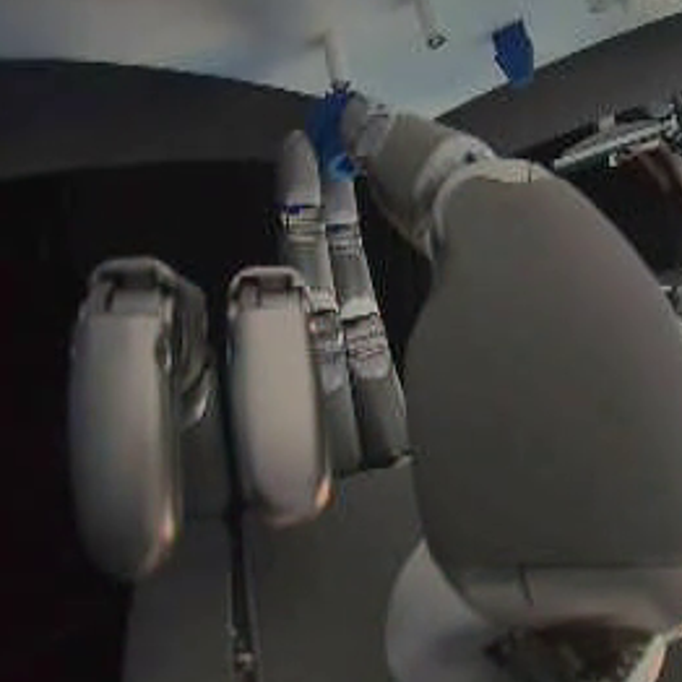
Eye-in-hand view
Q1. Of pixel (672, 136) and pixel (464, 6), which sits deeper in the scene?
A1. Pixel (672, 136)

Q2. Work out how far pixel (454, 32) is from the camera's viewpoint. Measure in cm.
A2. 13.2 cm

Q3. Pixel (316, 29) and pixel (670, 123): which is further from the camera?
A3. Pixel (670, 123)

Q4. Not the pixel distance, the real one: how far is pixel (235, 37) from pixel (454, 32)? Measure in cm.
A4. 10.1 cm

Q5. Looking at this photo, would you say pixel (235, 37) is nearer to the camera than pixel (511, 24)?
A5. Yes

Q6. If you measured straight from pixel (672, 136) to pixel (316, 29) with a ruler, what would you get? Measure in cm.
A6. 157.5 cm

